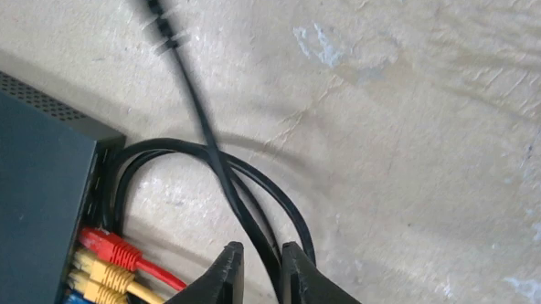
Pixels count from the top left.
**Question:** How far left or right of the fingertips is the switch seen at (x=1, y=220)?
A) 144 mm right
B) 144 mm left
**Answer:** B

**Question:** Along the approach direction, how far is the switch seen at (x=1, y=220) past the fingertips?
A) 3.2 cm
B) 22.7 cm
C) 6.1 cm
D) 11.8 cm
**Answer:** C

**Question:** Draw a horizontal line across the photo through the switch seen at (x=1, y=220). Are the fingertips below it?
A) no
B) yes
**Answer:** B

